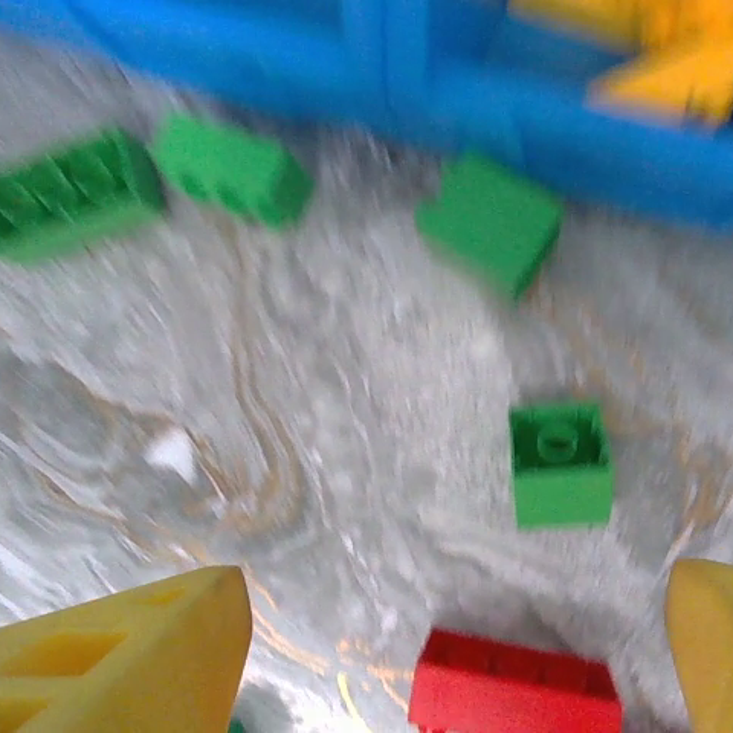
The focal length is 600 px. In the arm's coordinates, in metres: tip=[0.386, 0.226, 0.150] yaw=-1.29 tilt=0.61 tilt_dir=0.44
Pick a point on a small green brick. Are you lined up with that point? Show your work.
Small green brick: at (561, 463)
Going straight down, the gripper lands at: (495, 518)
Gap right in the image ≈ 0.023 m
Gap up in the image ≈ 0.019 m
Image right, in the arm's axes = (cos(yaw), sin(yaw)) = (cos(-1.29), sin(-1.29)) = (0.277, -0.961)
Image up, in the arm's axes = (-sin(yaw), cos(yaw)) = (0.961, 0.277)
Move = gap right * image right + gap up * image up = 0.023 * (0.277, -0.961) + 0.019 * (0.961, 0.277) = (0.025, -0.017) m
Target = tip + move = (0.386, 0.226) + (0.025, -0.017) = (0.411, 0.209) m
Distance to move = sqrt(0.025^2 + (-0.017)^2) = 0.030 m
Lined up (within 0.02 m)? 0.030 >= 0.02, so no
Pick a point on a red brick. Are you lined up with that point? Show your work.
Red brick: at (515, 689)
Going straight down, the gripper lands at: (495, 518)
Gap right in the image ≈ 0.006 m
Gap up in the image ≈ -0.048 m
Image right, in the arm's axes = (cos(yaw), sin(yaw)) = (cos(-1.29), sin(-1.29)) = (0.277, -0.961)
Image up, in the arm's axes = (-sin(yaw), cos(yaw)) = (0.961, 0.277)
Move = gap right * image right + gap up * image up = 0.006 * (0.277, -0.961) + (-0.048) * (0.961, 0.277) = (-0.044, -0.019) m
Target = tip + move = (0.386, 0.226) + (-0.044, -0.019) = (0.342, 0.207) m
Distance to move = sqrt((-0.044)^2 + (-0.019)^2) = 0.048 m
Lined up (within 0.02 m)? 0.048 >= 0.02, so no
